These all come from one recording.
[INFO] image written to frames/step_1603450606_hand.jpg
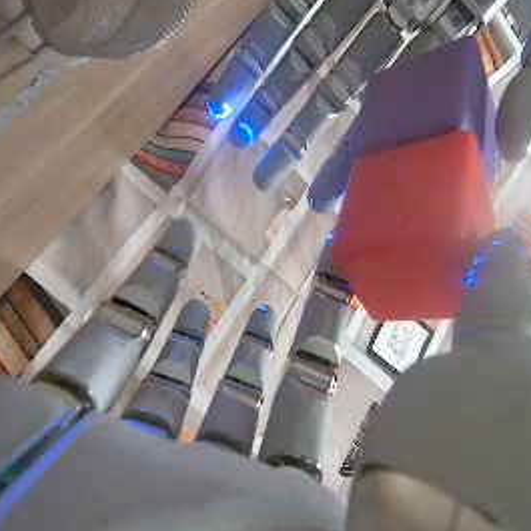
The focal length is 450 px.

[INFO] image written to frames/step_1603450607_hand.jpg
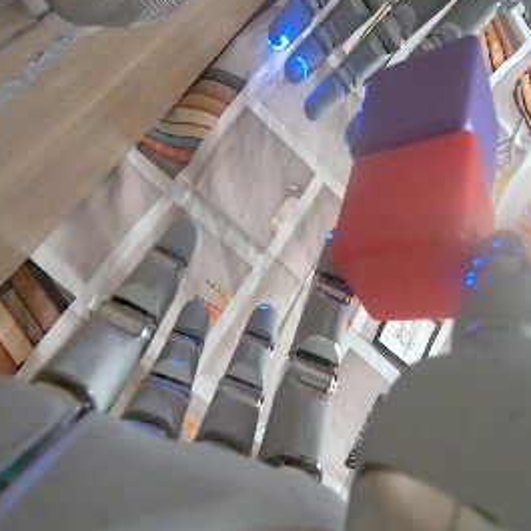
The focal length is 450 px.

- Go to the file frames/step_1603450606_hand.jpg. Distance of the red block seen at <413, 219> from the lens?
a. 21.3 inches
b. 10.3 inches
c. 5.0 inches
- c
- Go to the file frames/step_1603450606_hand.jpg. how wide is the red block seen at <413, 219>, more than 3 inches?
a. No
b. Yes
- a
